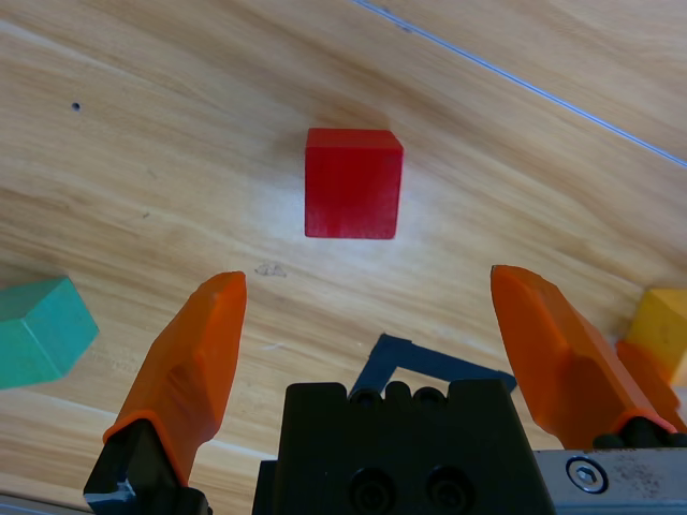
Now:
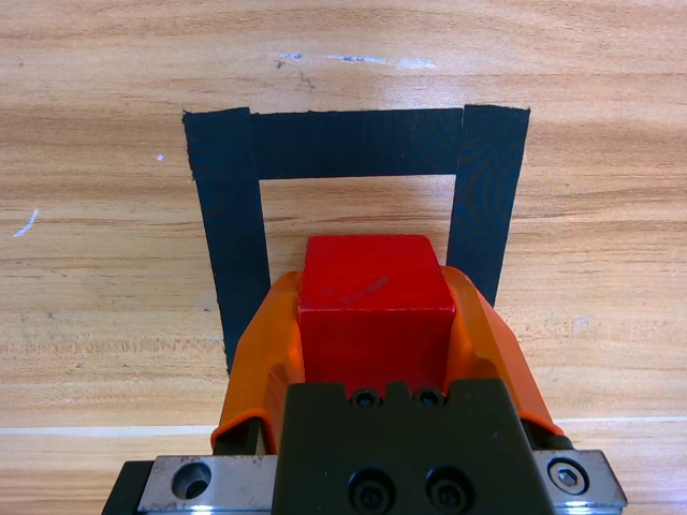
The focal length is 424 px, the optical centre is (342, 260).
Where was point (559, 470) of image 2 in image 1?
on the gripper
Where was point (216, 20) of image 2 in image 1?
[419, 309]
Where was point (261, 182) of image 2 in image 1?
[397, 367]
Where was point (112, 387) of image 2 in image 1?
[252, 427]
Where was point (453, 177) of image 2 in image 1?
hidden
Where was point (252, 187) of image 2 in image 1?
[392, 368]
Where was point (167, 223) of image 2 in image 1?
[343, 368]
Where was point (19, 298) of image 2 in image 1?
[239, 373]
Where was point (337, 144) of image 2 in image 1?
[439, 365]
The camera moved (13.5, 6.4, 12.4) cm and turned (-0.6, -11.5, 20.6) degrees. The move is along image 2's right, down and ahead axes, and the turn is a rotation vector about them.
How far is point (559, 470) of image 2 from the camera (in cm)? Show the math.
In image 1: it moves with the camera, so can't triangulate
Depth by eye ~ 7.5 cm
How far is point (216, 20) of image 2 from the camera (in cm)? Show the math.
In image 1: (419, 309)
Lens distortion: small
Without the rotation = (419, 309) rotated by (0.6, 11.5, -20.6) degrees = (522, 260)
Shift in x = 522 - 216 = 306 px
Pixels from centre = 522 - 342 = 180 px
Depth = (focal length * move right - pixels from centre * move ahead) / shift = (424 * 13.5 - 180 * 12.4) / 306 = (5724 - 2232) / 306 = 3492 / 306 = 11.4 cm
